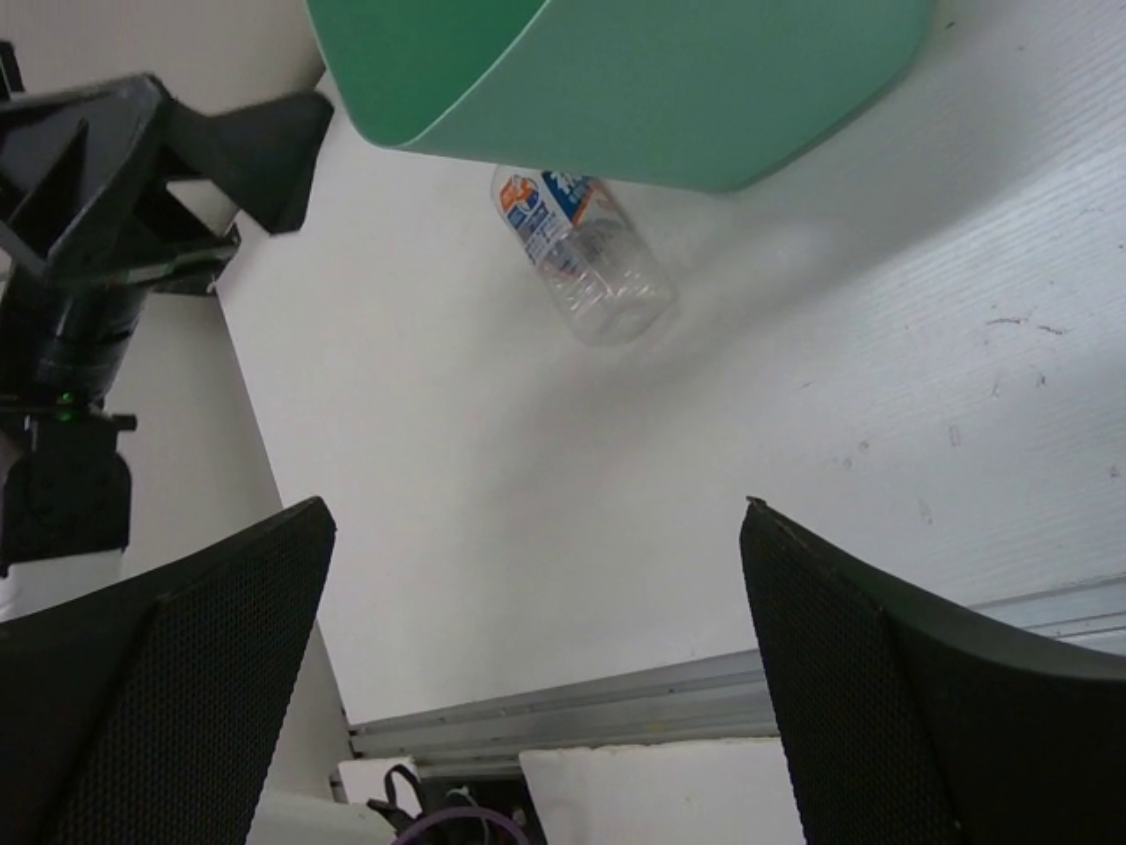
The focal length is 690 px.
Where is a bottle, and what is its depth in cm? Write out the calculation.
Position in the image: (604, 277)
Endpoints: (538, 272), (620, 215)
Size in the image = √((620 - 538)² + (272 - 215)²) = 100 px
Real size ≈ 7.3 cm
Distance = focal length × real size / size in the image = 690 × 7.3 / 100 = 50.4 cm
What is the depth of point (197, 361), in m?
1.03
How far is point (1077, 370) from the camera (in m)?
0.35
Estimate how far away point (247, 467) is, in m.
1.03
